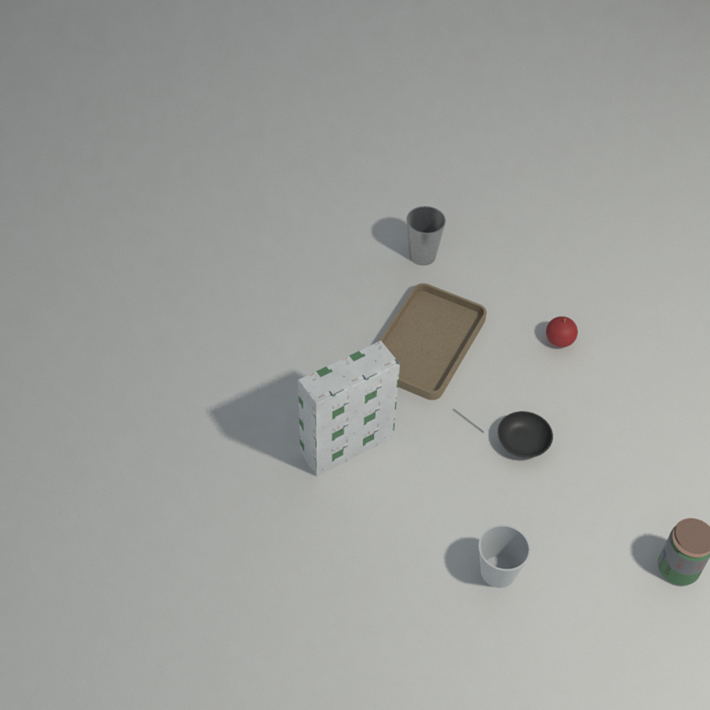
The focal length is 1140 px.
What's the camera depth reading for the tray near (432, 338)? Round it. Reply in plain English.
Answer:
The camera's distance to the tray near (432, 338) comes out to 7 feet.
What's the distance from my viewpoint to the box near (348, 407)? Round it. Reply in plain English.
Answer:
Along the camera's viewing axis, the box near (348, 407) is 6 feet out.
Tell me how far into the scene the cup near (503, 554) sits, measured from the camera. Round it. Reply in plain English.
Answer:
The camera is separated from the cup near (503, 554) by 6 feet.
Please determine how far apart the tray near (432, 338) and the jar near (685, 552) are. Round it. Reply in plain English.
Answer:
The 3D distance between the tray near (432, 338) and the jar near (685, 552) comes to 2 feet.
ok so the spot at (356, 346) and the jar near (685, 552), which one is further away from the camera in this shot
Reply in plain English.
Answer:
In terms of distance to the camera, between the spot at (356, 346) and the jar near (685, 552) the larger belongs to the spot at (356, 346).
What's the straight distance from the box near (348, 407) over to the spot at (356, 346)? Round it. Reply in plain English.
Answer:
The estimated distance from the spot at (356, 346) to the box near (348, 407) is 1 foot.
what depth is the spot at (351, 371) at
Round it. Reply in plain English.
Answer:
The spot at (351, 371) has a depth from the camera of 6 feet.
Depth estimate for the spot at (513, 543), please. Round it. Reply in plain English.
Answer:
Measured from the camera, the spot at (513, 543) is 6 feet away.
